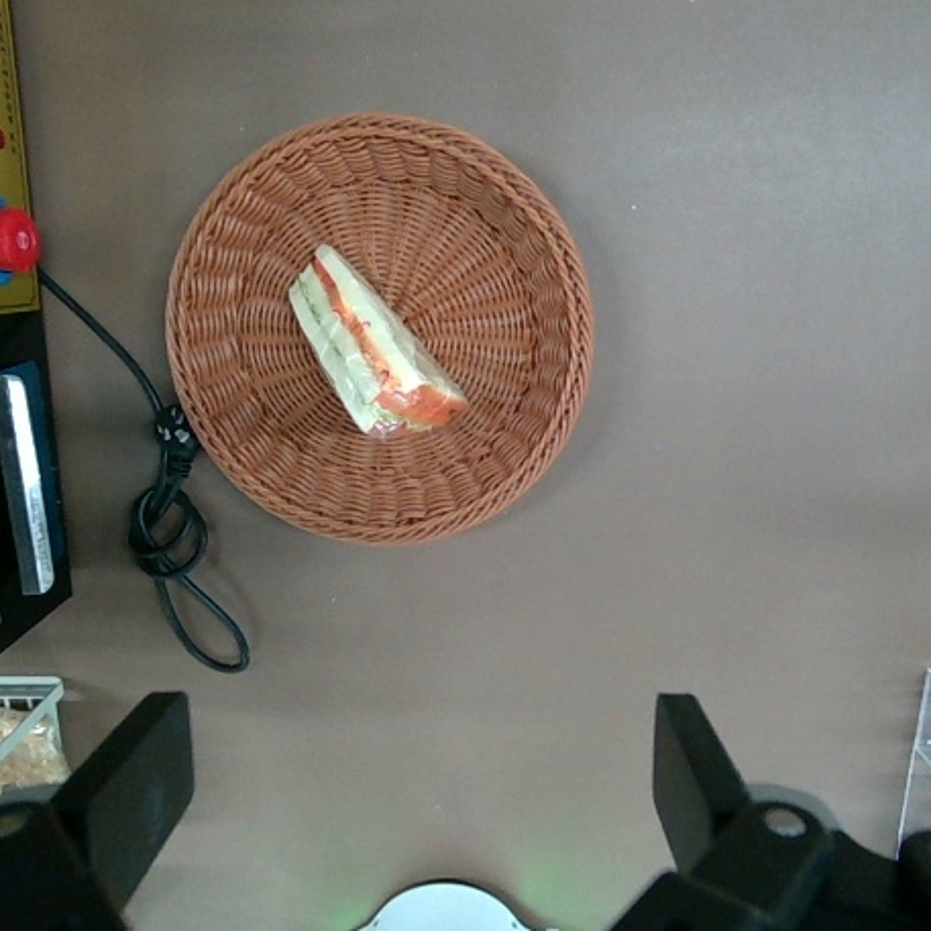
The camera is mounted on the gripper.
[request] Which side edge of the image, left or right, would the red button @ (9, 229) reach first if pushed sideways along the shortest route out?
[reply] left
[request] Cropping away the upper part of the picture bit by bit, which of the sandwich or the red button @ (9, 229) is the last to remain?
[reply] the sandwich
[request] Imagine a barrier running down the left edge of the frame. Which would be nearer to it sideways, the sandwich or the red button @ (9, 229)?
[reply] the red button
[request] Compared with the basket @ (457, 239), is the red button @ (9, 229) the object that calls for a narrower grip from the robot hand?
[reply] yes
